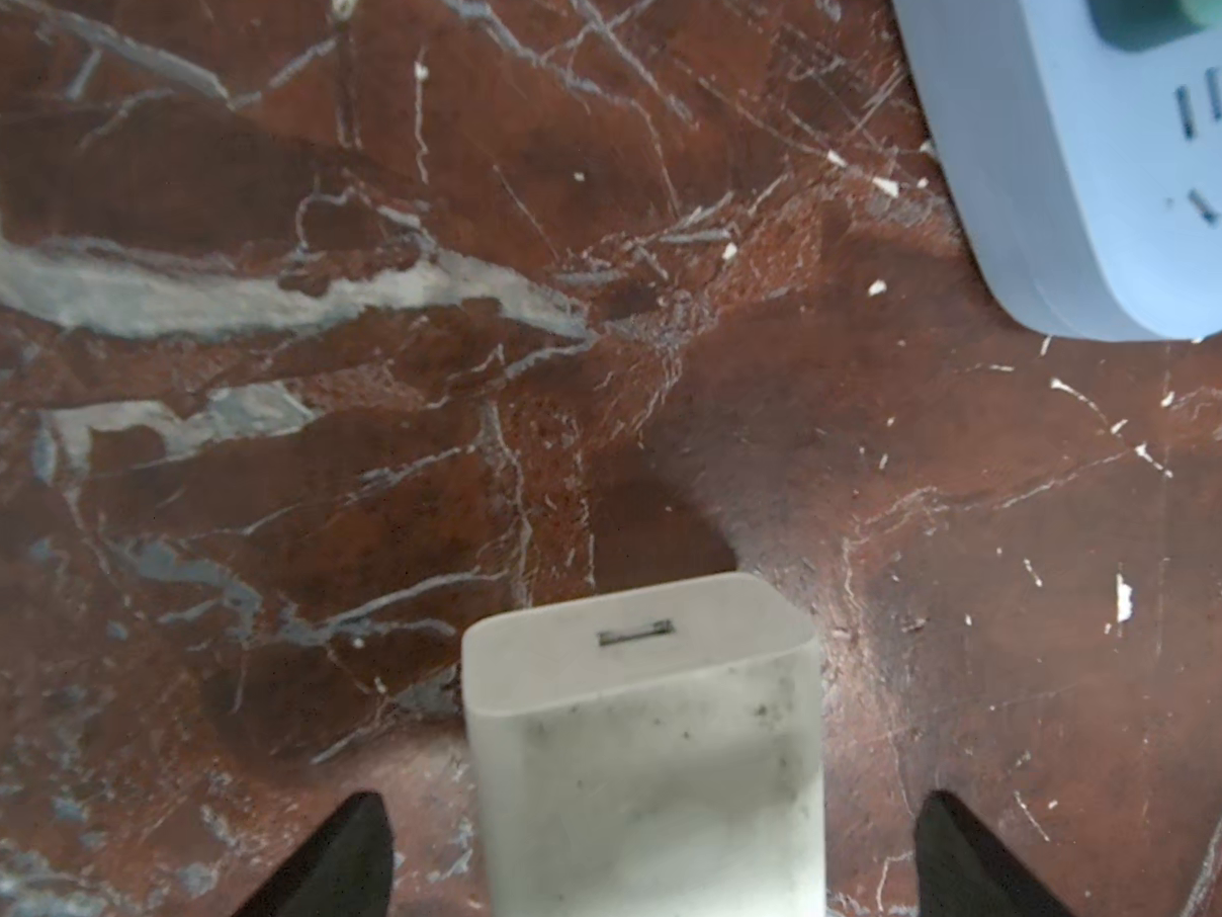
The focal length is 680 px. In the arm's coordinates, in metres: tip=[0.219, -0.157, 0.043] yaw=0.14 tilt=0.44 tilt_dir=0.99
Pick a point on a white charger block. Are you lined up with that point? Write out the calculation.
White charger block: at (648, 787)
Spot straight below the gripper: (644, 815)
Offset right in the picture ≈ 0.001 m
Offset up in the picture ≈ 0.004 m
Picture right, in the arm's axes = (cos(yaw), sin(yaw)) = (cos(0.14), sin(0.14)) = (0.990, 0.140)
Picture up, in the arm's axes = (-sin(yaw), cos(yaw)) = (-0.140, 0.990)
Move = offset right × picture right + offset up × picture up = 0.001 × (0.990, 0.140) + 0.004 × (-0.140, 0.990) = (0.000, 0.004) m
Goal = tip + move = (0.219, -0.157) + (0.000, 0.004) = (0.219, -0.153) m
Distance to move = √(0.000² + 0.004²) = 0.004 m
Lined up (within 0.02 m)? 0.004 < 0.02, so yes
